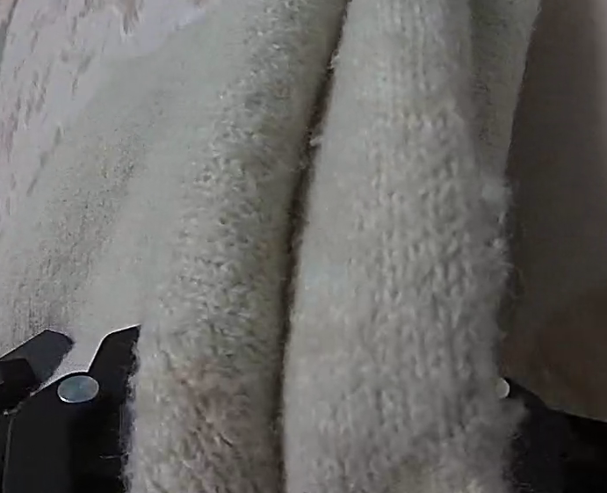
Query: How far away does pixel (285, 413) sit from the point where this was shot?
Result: Roughly 80 mm from the viewpoint.
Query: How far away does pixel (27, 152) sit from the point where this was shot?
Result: Roughly 652 mm from the viewpoint.
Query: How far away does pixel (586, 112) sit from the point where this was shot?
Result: Roughly 151 mm from the viewpoint.
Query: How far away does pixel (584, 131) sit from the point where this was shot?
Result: Roughly 151 mm from the viewpoint.
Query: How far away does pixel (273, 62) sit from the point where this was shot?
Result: Roughly 98 mm from the viewpoint.
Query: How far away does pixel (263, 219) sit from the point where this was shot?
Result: Roughly 90 mm from the viewpoint.
